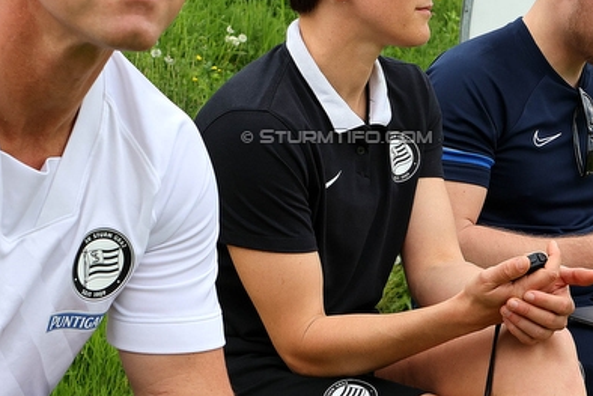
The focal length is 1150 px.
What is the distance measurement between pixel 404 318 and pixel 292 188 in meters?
0.32

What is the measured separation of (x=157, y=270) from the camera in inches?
72.7

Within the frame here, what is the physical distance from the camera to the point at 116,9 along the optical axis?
5.19 feet

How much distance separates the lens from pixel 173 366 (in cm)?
185

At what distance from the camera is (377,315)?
2226mm

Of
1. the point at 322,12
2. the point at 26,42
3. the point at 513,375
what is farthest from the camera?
the point at 322,12

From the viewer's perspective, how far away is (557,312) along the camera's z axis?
6.68 ft

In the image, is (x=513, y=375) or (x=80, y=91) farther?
(x=513, y=375)

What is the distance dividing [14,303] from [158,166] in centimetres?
32

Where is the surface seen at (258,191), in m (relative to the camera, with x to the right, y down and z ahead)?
(-0.07, -0.01, 2.17)

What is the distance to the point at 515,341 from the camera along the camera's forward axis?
84.5 inches

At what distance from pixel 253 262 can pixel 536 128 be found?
3.32 ft

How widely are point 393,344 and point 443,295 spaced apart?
34 centimetres

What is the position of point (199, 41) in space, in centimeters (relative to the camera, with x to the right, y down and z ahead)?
(-53, -85, 624)

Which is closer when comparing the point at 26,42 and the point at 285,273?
the point at 26,42

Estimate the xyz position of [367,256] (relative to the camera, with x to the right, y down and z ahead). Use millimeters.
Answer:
(151, 123, 2424)

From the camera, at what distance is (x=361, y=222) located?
7.77 feet

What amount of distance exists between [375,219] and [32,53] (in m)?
0.99

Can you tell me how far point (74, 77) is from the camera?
1659 millimetres

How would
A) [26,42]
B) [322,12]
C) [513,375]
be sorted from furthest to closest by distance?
[322,12], [513,375], [26,42]

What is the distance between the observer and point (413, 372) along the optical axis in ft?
7.64

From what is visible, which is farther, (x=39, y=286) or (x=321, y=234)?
(x=321, y=234)

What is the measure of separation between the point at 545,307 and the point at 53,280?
0.87 m
